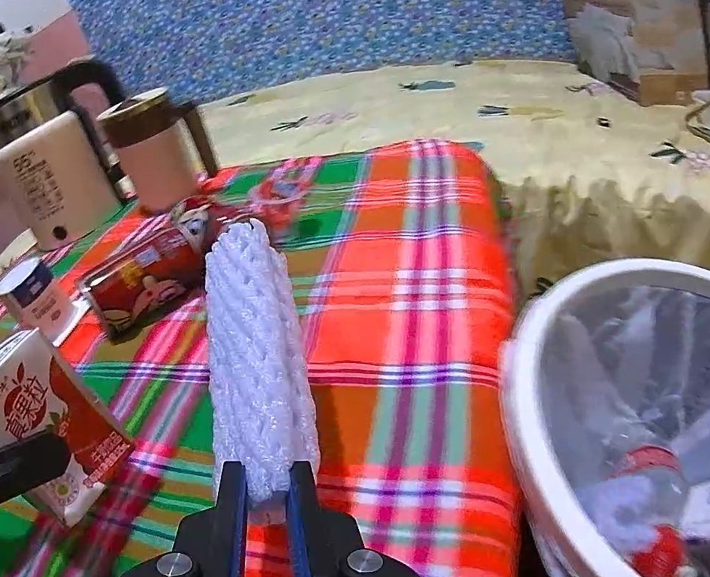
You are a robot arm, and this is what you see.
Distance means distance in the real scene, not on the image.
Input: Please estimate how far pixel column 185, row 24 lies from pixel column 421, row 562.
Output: Around 1.631 meters, point to point.
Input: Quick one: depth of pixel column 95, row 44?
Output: About 1.290 meters from the camera.
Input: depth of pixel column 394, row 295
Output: Estimated at 0.268 meters.
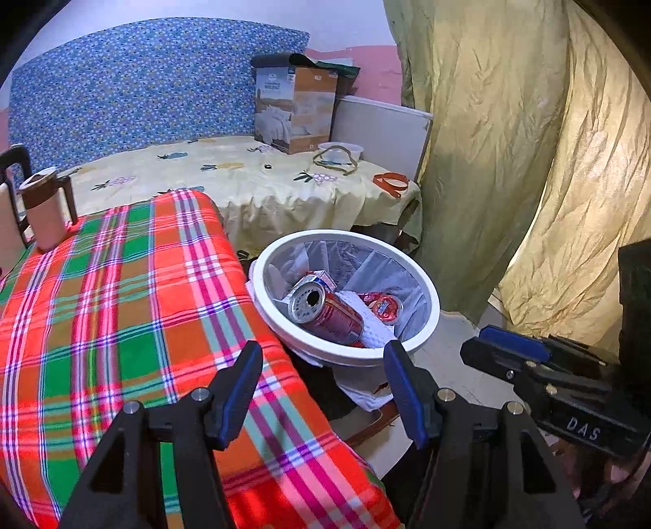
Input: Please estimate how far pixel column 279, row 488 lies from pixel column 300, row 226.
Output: Around 0.700 meters, point to point.
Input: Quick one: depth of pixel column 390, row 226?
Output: About 1.082 meters from the camera.
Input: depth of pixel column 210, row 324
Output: Estimated at 0.224 meters.
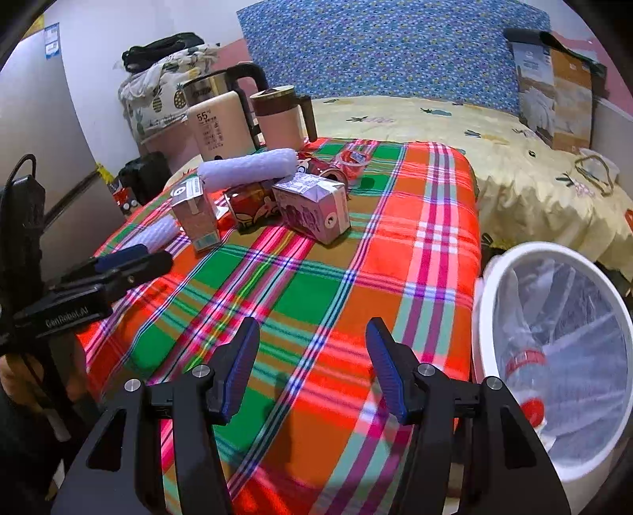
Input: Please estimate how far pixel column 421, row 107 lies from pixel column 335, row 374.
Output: Around 1.281 meters, point to point.
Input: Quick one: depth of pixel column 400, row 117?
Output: About 0.834 meters from the camera.
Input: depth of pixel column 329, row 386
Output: Estimated at 0.140 meters.
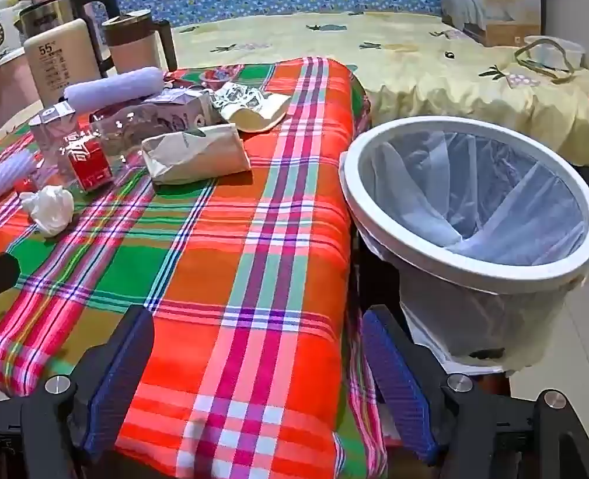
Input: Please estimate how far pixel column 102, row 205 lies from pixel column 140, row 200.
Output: Around 0.038 meters, point to point.
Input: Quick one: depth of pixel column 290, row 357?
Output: About 0.175 meters from the camera.
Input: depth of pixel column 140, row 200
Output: Estimated at 0.285 meters.
